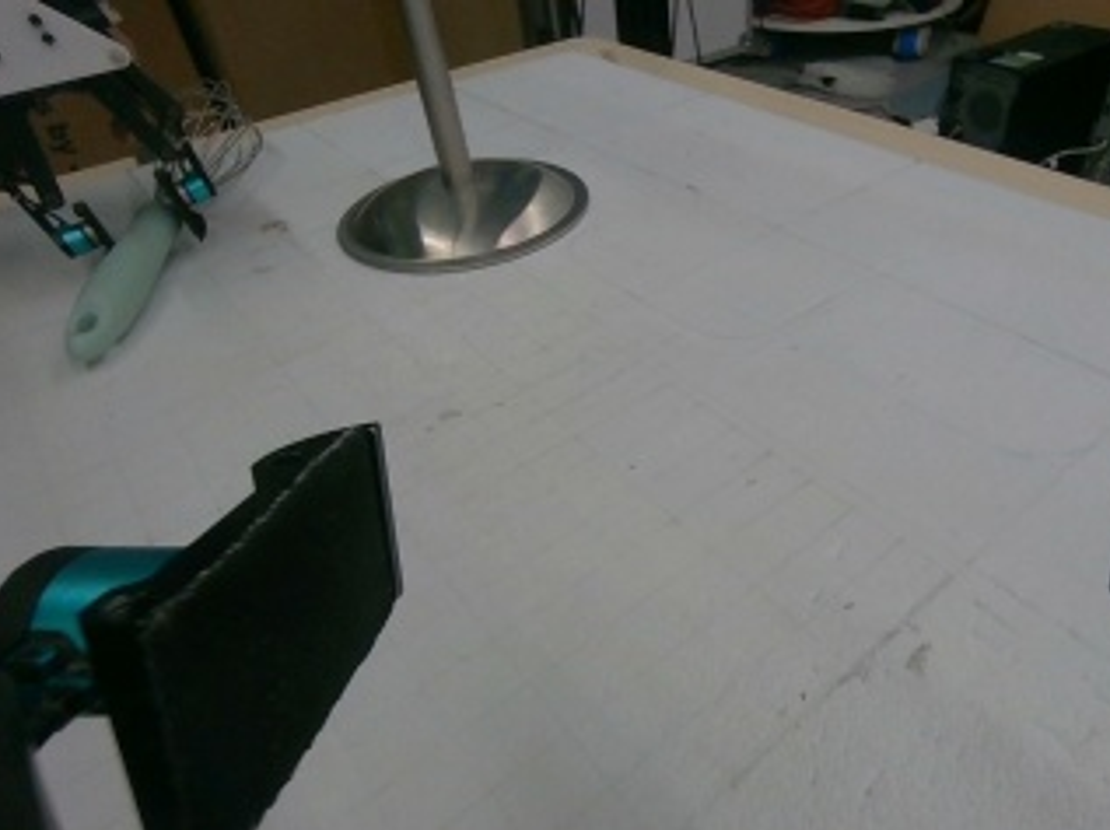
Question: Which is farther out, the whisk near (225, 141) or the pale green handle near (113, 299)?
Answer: the whisk

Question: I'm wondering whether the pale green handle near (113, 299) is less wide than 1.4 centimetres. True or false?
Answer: false

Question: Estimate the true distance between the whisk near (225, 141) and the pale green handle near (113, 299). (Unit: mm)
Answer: ~262 millimetres

